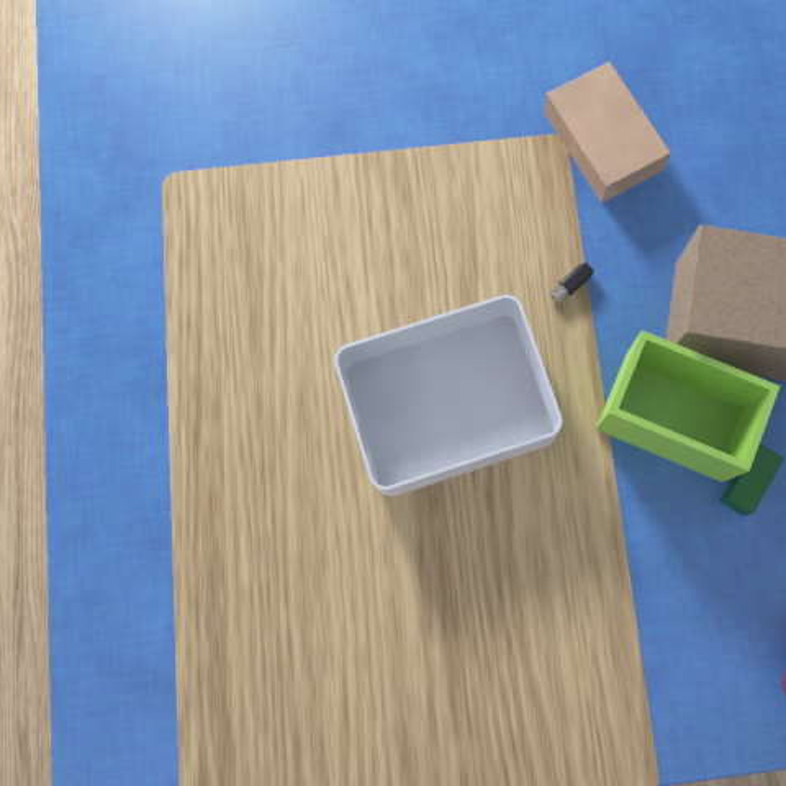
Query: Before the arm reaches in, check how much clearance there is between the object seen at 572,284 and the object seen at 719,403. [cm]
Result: Approx. 8 centimeters
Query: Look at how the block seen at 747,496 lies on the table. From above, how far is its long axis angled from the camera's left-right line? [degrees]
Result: Approx. 56°
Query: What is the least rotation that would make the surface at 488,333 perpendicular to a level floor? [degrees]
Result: Approx. 90°
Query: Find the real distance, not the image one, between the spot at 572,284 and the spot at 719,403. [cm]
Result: Approx. 17 centimeters
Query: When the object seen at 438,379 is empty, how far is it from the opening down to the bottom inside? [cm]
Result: Approx. 5 centimeters
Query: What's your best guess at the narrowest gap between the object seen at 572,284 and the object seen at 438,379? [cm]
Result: Approx. 4 centimeters
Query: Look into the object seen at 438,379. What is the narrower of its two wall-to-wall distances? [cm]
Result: Approx. 13 centimeters
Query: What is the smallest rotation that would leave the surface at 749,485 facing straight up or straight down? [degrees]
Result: Approx. 1°
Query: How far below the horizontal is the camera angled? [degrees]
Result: Approx. 76°
